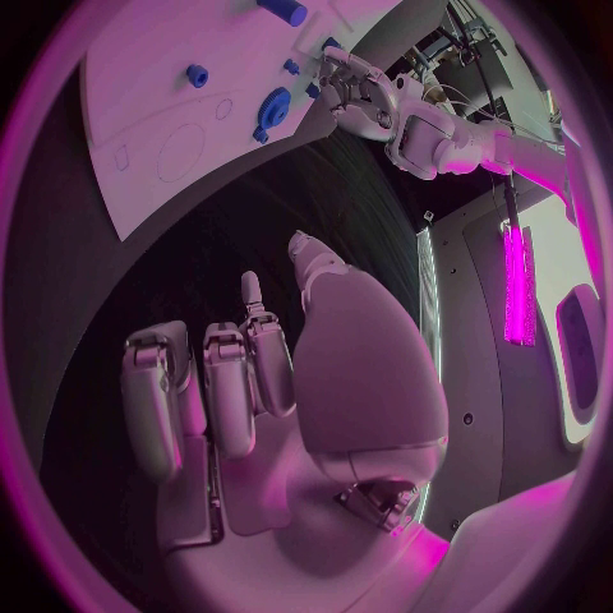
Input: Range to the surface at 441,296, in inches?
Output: 64.0 inches
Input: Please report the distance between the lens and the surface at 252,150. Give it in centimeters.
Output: 26.4 centimeters
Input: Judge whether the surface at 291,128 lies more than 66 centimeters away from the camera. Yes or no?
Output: no
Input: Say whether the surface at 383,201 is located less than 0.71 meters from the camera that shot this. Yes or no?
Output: no
